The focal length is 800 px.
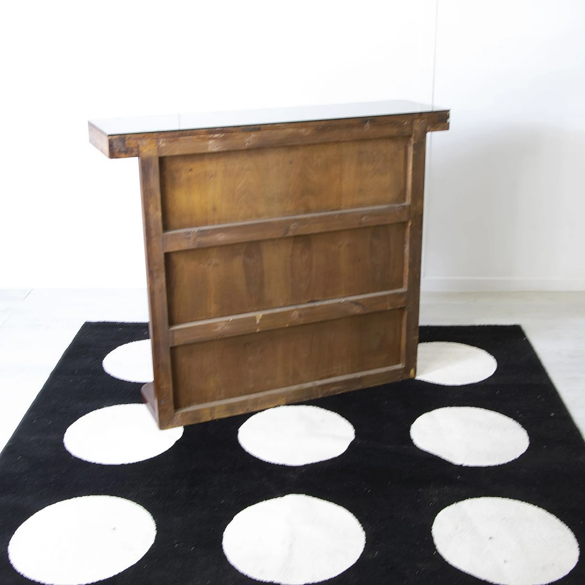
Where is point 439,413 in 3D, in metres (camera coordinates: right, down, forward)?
(0.50, 0.41, 2.73)

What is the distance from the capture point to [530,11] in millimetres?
3469

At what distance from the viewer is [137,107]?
3.59 m

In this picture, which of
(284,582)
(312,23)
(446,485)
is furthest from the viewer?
(312,23)

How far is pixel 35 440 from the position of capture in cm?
258

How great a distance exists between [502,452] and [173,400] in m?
1.06

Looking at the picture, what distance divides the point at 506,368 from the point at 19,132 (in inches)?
93.3

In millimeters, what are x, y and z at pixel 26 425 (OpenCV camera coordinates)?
(-885, 442, 2672)

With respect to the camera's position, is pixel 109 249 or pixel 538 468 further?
pixel 109 249

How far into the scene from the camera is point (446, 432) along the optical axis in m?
2.61

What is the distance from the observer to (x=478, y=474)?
238cm

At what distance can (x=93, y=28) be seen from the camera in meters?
3.50

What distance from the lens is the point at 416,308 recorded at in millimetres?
2900

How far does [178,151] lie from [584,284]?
2329 mm

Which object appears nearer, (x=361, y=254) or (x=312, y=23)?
(x=361, y=254)

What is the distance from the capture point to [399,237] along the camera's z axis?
2807mm

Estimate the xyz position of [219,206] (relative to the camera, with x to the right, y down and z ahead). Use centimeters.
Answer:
(-23, -27, 250)

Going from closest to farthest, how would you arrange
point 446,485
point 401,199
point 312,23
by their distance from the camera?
point 446,485 → point 401,199 → point 312,23

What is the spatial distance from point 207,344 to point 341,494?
26.9 inches

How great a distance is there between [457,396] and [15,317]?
1.98 metres

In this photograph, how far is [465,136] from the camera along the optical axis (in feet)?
11.9

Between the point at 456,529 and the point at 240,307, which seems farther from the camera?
the point at 240,307

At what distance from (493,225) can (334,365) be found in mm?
1335
